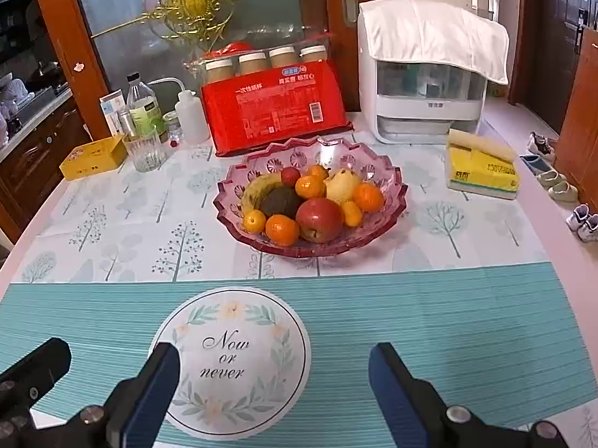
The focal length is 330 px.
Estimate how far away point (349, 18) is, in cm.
59.2
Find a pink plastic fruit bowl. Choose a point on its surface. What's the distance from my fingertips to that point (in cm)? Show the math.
Where the fingertips would meet: pixel (276, 350), depth ≈ 12.9 cm
Pink plastic fruit bowl: pixel (334, 154), depth ≈ 54.3 cm
Ahead = object depth - fingertip depth = 54.3 - 12.9 = 41.4 cm
Right of the fingertips ≈ 10.3 cm
Down from the fingertips ≈ -21.7 cm
Straight-line distance = √(ahead² + right² + down²) = √(41.4² + 10.3² + (-21.7)²) = 47.9 cm
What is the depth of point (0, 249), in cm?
126.0
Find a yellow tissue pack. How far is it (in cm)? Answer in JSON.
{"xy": [105, 154], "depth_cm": 70.5}
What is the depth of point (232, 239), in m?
0.511
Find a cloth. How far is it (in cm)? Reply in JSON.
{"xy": [406, 30], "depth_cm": 43.8}
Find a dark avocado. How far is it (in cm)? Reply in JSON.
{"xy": [280, 201], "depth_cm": 46.9}
